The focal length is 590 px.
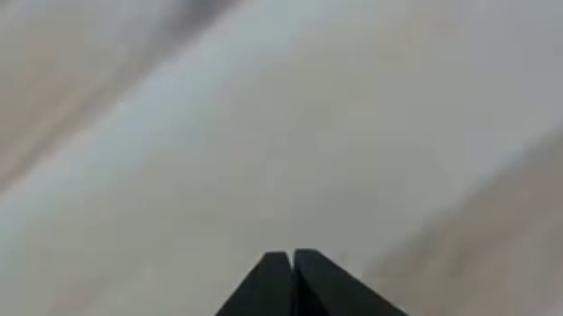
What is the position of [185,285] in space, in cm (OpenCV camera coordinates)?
(-3.0, 4.0, 18.0)

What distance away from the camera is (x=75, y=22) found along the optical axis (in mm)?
171

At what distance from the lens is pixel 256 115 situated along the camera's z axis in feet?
0.584

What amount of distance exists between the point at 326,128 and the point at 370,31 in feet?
0.103

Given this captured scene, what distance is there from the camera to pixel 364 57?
18.0cm

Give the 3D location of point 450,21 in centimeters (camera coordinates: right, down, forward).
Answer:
(5.0, -4.1, 18.1)

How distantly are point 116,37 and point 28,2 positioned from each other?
0.028m

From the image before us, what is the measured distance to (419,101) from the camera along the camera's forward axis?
182 mm

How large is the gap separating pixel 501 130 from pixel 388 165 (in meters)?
0.036

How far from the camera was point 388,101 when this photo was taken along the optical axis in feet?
0.594

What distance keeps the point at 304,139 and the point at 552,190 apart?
7.8cm

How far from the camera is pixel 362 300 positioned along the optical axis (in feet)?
0.273

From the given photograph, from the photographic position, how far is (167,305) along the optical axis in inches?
7.10

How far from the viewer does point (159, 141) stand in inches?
6.94

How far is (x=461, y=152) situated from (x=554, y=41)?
0.043 metres

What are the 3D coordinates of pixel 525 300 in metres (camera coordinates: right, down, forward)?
(0.076, 0.045, 0.190)

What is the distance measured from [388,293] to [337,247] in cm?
2.2

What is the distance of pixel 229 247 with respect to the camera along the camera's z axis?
18.1 centimetres
